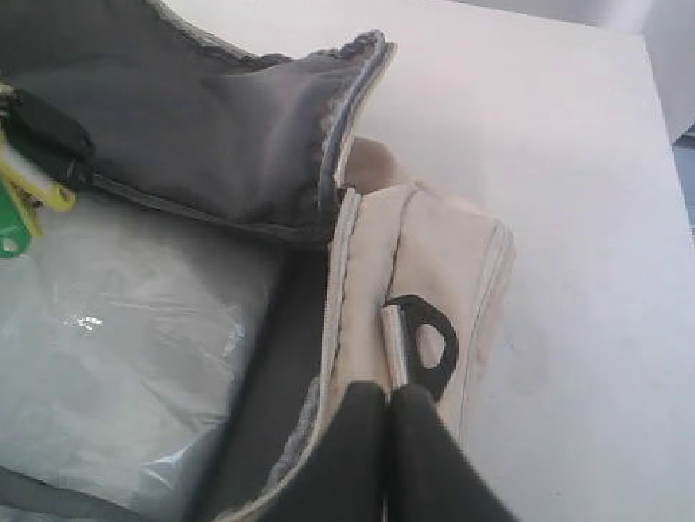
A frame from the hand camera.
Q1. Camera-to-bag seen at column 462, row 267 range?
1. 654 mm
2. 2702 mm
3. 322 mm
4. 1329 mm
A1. 3

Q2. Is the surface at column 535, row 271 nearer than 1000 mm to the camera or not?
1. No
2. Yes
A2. 2

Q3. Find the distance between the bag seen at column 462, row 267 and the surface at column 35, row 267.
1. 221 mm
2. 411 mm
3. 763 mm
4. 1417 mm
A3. 1

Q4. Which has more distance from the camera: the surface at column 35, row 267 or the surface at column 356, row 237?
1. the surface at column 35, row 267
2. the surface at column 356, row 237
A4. 1

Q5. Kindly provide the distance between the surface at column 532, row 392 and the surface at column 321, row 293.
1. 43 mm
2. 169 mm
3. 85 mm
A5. 2

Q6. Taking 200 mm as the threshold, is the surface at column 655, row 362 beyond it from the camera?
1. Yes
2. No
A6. 1

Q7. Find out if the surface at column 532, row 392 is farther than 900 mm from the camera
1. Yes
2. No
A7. 2

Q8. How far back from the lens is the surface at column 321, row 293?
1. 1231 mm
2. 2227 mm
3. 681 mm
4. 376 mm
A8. 4

